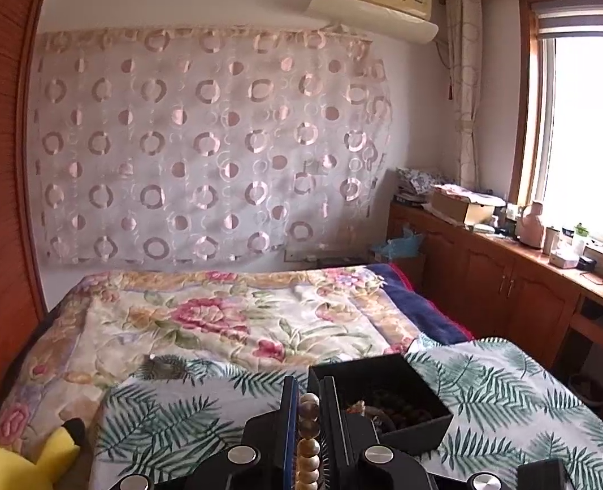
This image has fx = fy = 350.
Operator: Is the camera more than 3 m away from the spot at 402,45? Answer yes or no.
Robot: no
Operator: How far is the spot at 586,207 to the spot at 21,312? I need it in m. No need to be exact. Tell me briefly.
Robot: My estimate is 2.6 m.
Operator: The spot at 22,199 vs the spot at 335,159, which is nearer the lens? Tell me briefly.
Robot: The spot at 22,199.
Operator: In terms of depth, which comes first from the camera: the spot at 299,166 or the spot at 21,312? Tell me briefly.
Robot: the spot at 21,312
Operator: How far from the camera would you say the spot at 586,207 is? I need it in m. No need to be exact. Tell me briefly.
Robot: 1.5 m from the camera.
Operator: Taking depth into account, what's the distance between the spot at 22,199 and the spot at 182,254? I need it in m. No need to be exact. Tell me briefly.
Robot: Just about 1.2 m.
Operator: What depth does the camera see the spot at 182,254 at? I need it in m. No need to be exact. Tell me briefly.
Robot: The spot at 182,254 sits about 2.1 m away.
